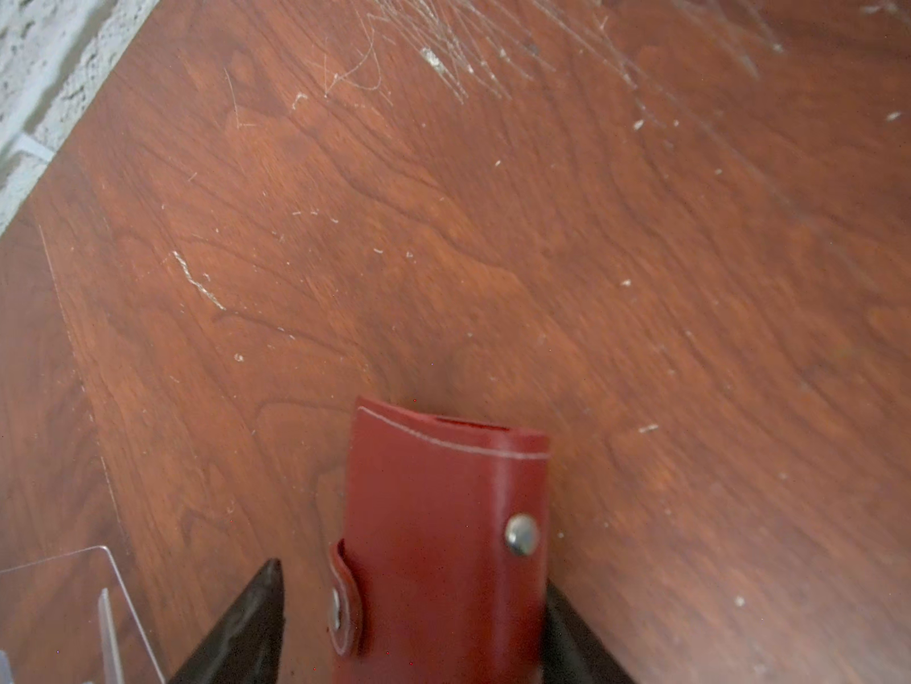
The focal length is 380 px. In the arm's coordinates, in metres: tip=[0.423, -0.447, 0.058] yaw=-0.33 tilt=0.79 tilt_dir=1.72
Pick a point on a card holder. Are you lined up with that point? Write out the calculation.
Card holder: at (442, 503)
Where the gripper would land, going straight down: (396, 578)
Error right in the image ≈ 0.018 m
Error up in the image ≈ 0.019 m
Image right, in the arm's axes = (cos(yaw), sin(yaw)) = (cos(-0.33), sin(-0.33)) = (0.946, -0.324)
Image up, in the arm's axes = (-sin(yaw), cos(yaw)) = (0.324, 0.946)
Move = error right × image right + error up × image up = 0.018 × (0.946, -0.324) + 0.019 × (0.324, 0.946) = (0.023, 0.012) m
Target = tip + move = (0.423, -0.447) + (0.023, 0.012) = (0.446, -0.435) m
Distance to move = √(0.023² + 0.012²) = 0.026 m
Lined up (within 0.02 m)? 0.026 ≥ 0.02, so no
